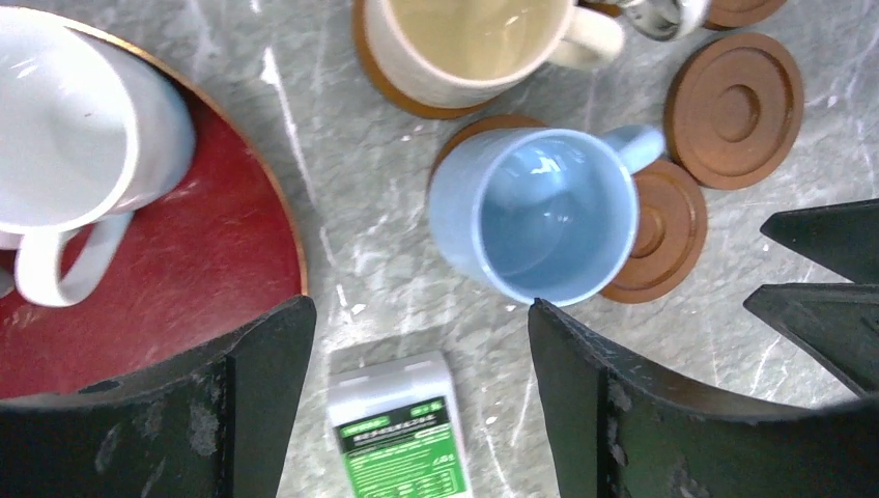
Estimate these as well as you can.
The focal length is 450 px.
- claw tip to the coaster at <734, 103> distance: 31.1 cm
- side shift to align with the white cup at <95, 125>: left by 19.2 cm
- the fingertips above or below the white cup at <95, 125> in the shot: below
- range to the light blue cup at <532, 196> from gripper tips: 18.0 cm
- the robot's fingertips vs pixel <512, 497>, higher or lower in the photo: higher
